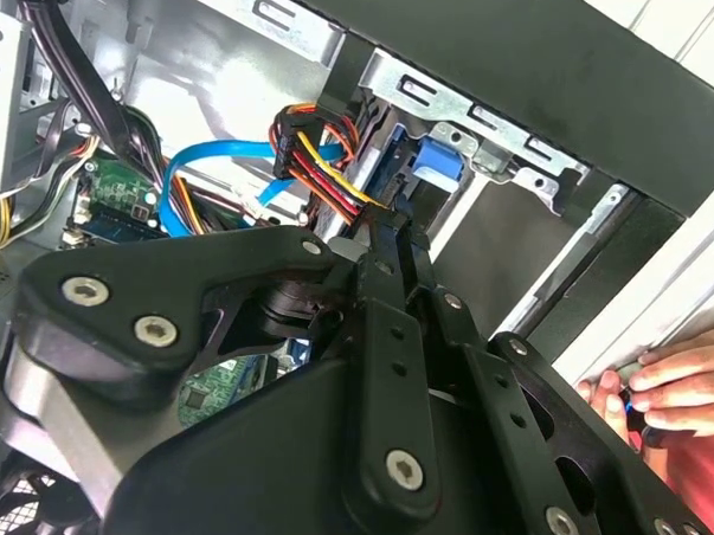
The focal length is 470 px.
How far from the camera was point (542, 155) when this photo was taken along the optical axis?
0.154 metres

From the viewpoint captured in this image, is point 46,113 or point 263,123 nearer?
point 46,113

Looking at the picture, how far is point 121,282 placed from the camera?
0.253 feet

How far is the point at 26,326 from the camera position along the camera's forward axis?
0.222ft

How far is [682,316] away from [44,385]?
469mm

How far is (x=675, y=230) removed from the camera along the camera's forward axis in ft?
0.530

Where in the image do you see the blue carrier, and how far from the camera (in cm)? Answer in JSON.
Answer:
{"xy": [433, 162], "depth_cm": 16.4}

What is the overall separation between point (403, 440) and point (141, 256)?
56mm

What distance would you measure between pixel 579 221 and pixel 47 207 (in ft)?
1.108

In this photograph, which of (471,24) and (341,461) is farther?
(471,24)

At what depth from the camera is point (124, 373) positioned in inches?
2.64

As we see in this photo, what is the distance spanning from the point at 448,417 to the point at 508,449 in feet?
0.049

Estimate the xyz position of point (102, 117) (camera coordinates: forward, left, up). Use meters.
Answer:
(0.195, 0.107, 0.063)

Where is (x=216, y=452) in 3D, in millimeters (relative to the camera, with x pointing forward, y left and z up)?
(63, 19, -25)

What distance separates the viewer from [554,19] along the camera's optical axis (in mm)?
129

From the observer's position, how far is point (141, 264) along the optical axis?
8.3cm

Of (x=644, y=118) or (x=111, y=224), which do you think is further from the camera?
(x=111, y=224)

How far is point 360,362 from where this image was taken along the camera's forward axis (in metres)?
0.084
